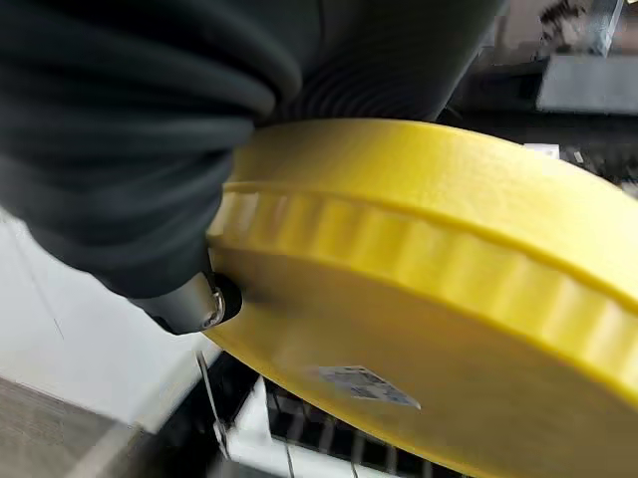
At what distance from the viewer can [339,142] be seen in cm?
7.8

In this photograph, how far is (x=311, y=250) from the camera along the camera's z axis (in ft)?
0.245

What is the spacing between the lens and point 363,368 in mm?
121

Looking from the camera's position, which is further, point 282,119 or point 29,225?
point 282,119

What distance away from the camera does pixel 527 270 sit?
64 mm

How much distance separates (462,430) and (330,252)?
0.353 feet

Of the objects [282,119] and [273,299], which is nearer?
[282,119]

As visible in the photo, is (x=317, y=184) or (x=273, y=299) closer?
(x=317, y=184)

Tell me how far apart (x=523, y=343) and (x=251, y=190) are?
0.073m

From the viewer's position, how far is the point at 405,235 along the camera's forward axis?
0.068m

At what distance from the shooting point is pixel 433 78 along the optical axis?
7.4 cm

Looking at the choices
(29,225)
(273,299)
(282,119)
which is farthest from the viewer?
(273,299)

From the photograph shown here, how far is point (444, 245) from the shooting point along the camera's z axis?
0.217ft

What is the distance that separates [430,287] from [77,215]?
0.070 metres

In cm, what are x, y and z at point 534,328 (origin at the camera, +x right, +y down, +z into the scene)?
(4.8, 1.5, 6.5)

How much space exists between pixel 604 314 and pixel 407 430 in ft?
0.421

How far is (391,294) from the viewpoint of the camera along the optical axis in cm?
7.1

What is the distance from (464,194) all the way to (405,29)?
0.035 metres

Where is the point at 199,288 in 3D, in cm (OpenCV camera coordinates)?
(-3.0, 0.9, 8.9)

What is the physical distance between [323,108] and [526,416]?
0.339 ft

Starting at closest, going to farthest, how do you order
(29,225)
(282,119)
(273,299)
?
(29,225), (282,119), (273,299)

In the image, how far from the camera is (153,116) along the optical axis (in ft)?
0.162

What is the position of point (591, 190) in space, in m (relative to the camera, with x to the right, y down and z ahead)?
(0.064, -0.015, 0.069)
